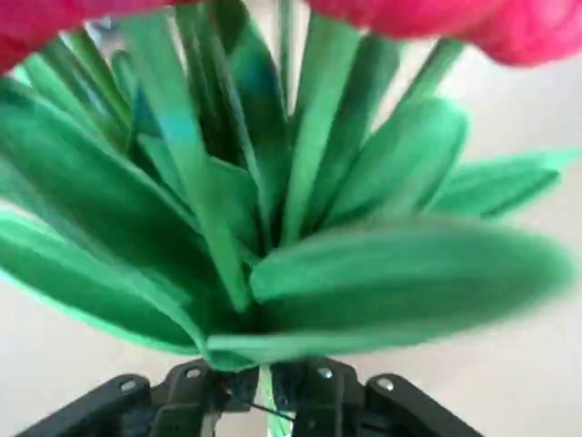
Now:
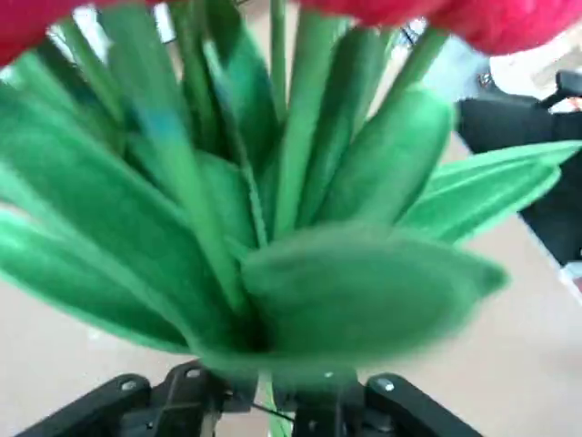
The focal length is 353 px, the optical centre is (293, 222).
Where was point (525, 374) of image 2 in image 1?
out of view
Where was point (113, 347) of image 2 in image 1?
[126, 345]
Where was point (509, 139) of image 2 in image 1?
out of view
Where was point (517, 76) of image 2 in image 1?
out of view
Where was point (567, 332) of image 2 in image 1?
out of view
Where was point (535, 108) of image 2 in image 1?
out of view
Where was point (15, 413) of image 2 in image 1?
[24, 389]
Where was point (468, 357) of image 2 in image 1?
out of view
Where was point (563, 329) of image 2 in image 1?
out of view
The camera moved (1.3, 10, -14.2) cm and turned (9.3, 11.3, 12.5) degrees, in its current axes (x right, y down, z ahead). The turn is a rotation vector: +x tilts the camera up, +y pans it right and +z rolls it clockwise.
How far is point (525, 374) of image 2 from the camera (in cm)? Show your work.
Match in image 1: out of view, so can't triangulate
Depth ≈ 74.0 cm
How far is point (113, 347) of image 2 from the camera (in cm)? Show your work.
Match in image 1: (126, 345)
Lens distortion: small
Without the rotation = (126, 345) rotated by (-9.3, -11.3, -12.5) degrees = (57, 485)
Disparity in y = 485 - 347 = 138 px
Pixels from centre = 485 - 222 = 263 px
Depth = (focal length · move down - pixels from centre · move ahead) / disparity = (353 · 10 - 263 · (-14.2)) / 138 = (3530 - (-3734.6)) / 138 = 7264.6 / 138 = 52.6 cm
